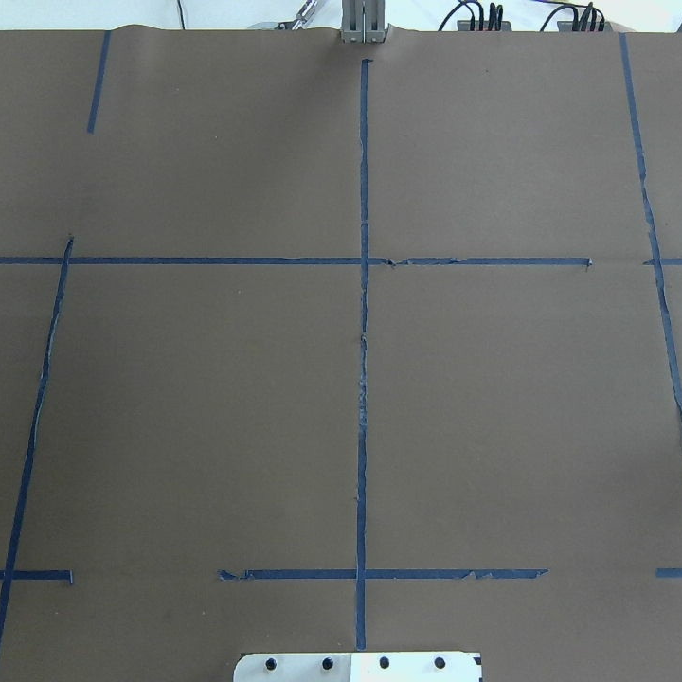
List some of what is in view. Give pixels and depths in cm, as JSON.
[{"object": "aluminium frame post", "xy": [361, 21], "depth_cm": 98.9}]
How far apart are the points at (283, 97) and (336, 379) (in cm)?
45.2
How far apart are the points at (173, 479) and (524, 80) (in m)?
0.77
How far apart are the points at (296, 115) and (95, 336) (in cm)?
43.3
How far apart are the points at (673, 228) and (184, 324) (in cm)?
68.8
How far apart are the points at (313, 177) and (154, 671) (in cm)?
65.3
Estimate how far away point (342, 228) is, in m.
0.92
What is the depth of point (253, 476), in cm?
79.4
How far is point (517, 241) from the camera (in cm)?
91.1
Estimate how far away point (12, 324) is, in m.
0.86
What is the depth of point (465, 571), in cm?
75.8
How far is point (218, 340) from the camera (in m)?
0.86
